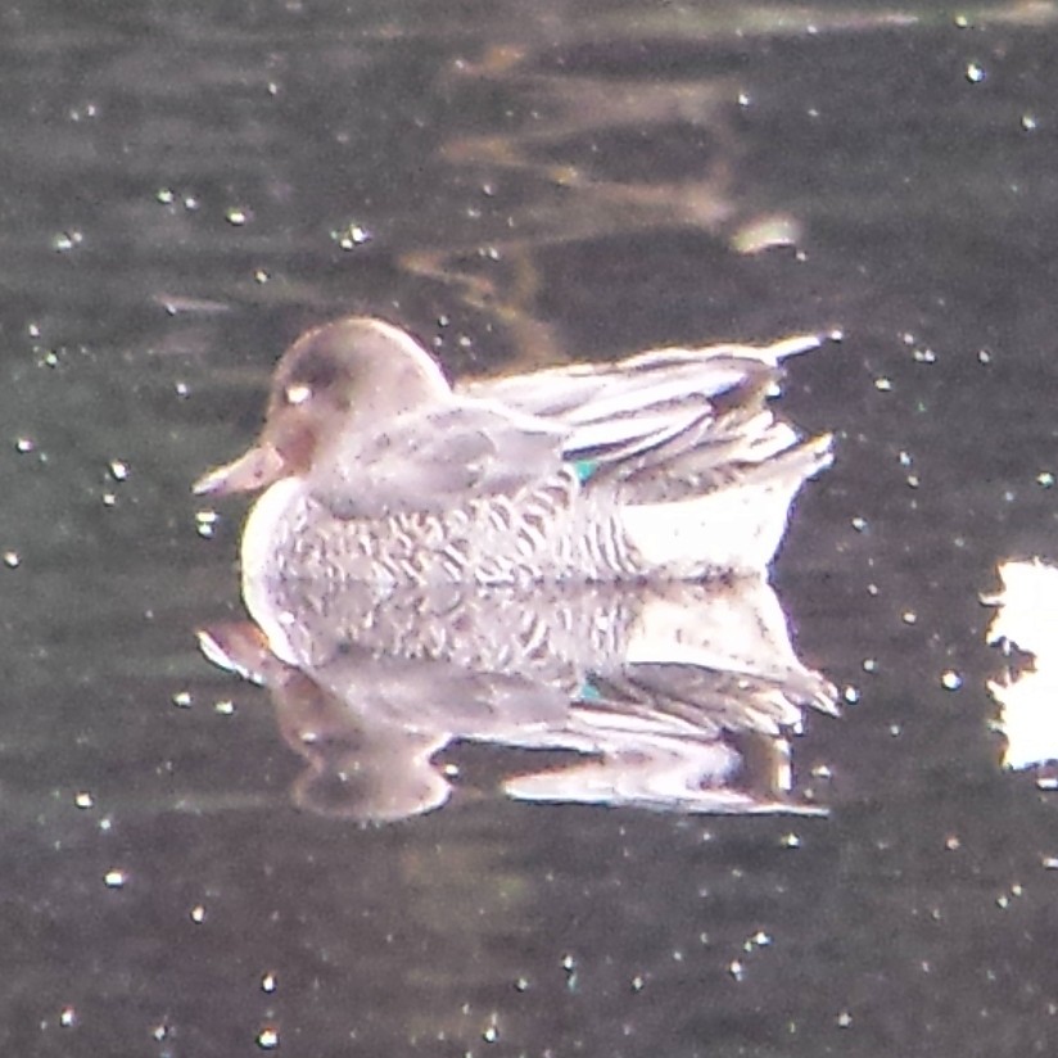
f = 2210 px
camera range to the duck - 107.5 centimeters
